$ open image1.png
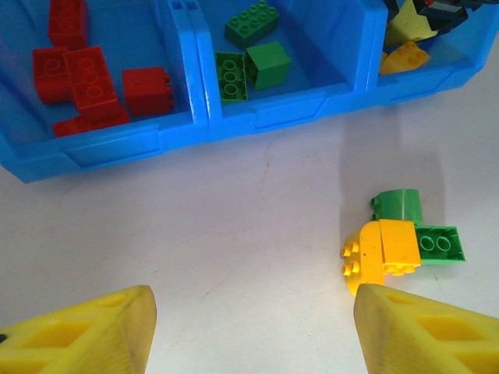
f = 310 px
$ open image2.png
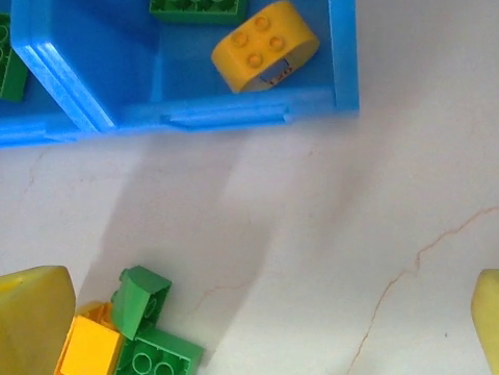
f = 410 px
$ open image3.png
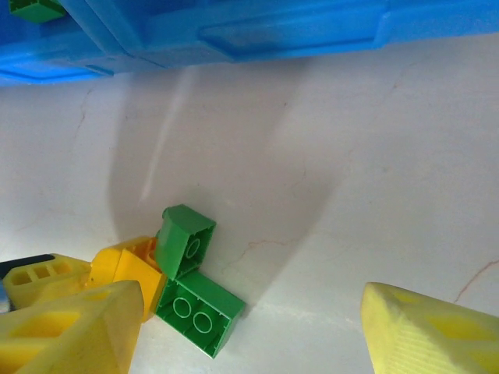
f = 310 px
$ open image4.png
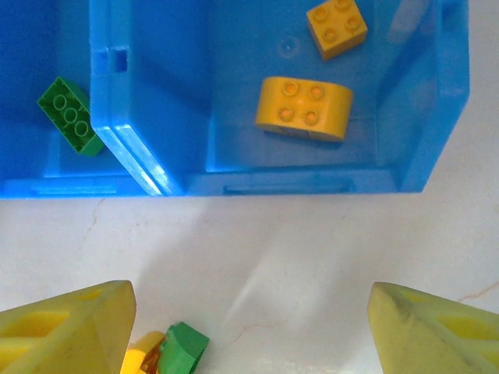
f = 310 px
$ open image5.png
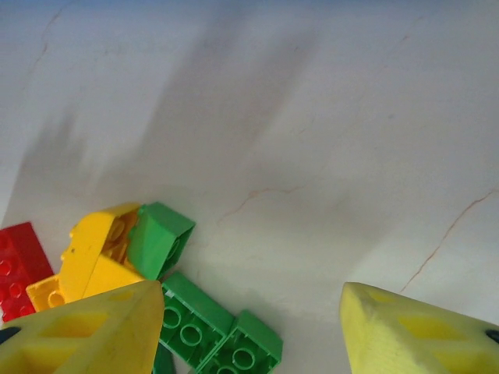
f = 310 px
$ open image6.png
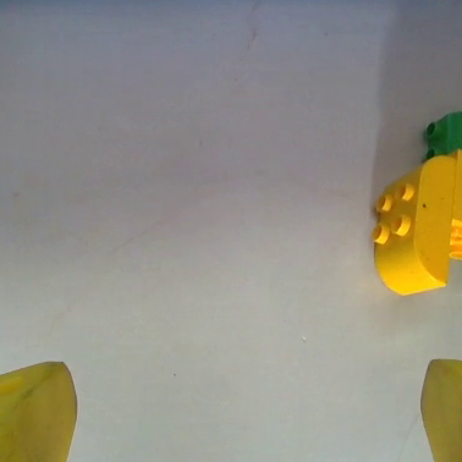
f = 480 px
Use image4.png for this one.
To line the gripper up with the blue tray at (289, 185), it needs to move 22 mm to the right.
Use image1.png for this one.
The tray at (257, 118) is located 203 mm from the end effector's fingertips.
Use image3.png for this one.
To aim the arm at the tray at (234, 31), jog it 8 mm to the left and 73 mm up.
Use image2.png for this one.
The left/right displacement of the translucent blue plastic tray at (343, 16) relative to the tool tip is 29 mm to the right.
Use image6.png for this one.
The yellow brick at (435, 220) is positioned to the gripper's right.
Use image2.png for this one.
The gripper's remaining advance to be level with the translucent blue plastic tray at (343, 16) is 105 mm.
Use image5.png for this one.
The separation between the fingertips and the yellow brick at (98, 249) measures 114 mm.
